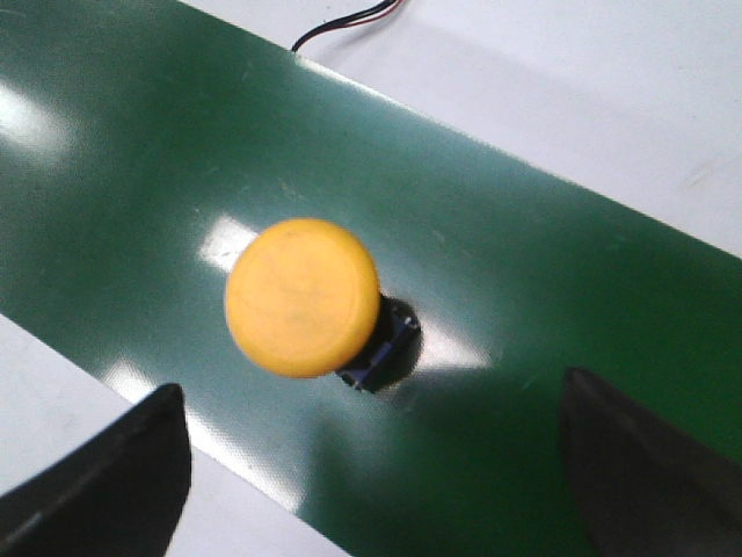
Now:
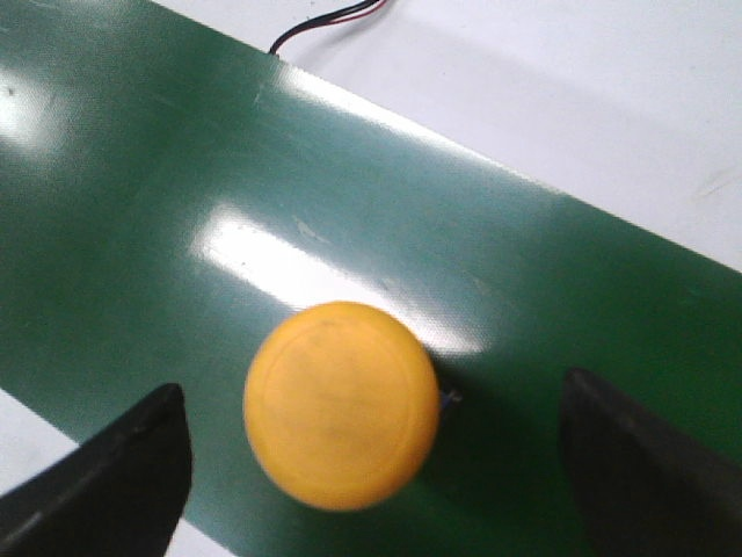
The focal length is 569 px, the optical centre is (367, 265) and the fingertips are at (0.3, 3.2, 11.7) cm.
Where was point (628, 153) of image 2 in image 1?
[619, 145]
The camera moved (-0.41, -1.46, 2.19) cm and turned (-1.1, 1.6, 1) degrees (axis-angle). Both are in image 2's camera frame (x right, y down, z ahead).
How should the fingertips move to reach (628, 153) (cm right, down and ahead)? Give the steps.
In image 1: (619, 145)
Lens distortion: small
Without the rotation = (619, 145) rotated by (1.1, -1.6, -1) degrees = (599, 131)
Disparity in x = 599 - 628 = -29 px
Pixels from centre = 599 - 367 = 232 px
Depth = (focal length * move right - pixels from centre * move ahead) / disparity = (569 * (-0.41) - 232 * 2.19) / (-29) = (-233.29 - 508.08) / (-29) = -741.37 / (-29) = 25.6 cm
Right of the camera ~ 11.6 cm
Down from the camera ~ -4.9 cm
From the fingertips = (right, down, depth) - fingertips = (11.6, -4.9, 25.6) - (0.3, 3.2, 11.7) = (11.3, -8.1, 13.9) cm
If I closed now, would that point be between the fingertips? no
